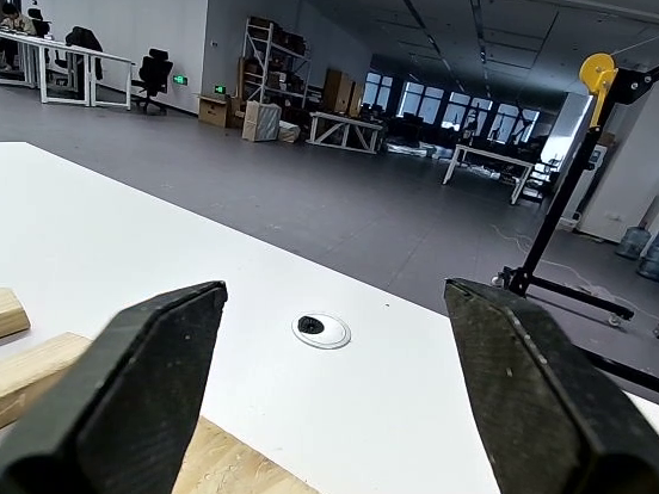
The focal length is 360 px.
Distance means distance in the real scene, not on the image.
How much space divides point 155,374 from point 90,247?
40.3 centimetres

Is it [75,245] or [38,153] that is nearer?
[75,245]

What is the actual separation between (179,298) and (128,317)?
1.2 centimetres

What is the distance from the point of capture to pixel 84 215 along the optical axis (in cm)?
46.3

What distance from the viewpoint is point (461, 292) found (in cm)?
8.9

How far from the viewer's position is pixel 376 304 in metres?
0.414

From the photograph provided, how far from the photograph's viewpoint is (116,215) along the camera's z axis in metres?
0.484

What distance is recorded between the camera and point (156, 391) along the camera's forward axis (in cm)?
6.4

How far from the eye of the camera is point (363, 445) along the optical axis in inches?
9.24

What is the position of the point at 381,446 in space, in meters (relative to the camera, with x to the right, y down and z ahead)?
(0.035, 0.135, 0.237)

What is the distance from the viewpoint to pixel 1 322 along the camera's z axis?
25.3 cm

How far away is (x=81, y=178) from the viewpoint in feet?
1.913

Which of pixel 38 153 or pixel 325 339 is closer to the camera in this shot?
pixel 325 339

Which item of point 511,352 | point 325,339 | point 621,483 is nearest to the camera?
point 621,483

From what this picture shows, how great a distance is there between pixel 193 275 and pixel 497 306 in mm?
363

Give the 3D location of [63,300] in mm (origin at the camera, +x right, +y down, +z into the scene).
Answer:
(-227, 46, 307)

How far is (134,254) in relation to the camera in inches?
15.80

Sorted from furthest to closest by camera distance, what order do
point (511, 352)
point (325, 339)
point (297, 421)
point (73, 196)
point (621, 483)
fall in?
1. point (73, 196)
2. point (325, 339)
3. point (297, 421)
4. point (511, 352)
5. point (621, 483)

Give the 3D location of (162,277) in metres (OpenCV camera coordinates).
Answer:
(-0.171, 0.032, 0.371)

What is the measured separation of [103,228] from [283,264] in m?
0.223

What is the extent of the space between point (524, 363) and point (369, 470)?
0.650ft

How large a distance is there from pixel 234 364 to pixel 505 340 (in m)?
0.248

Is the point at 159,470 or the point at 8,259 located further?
the point at 8,259
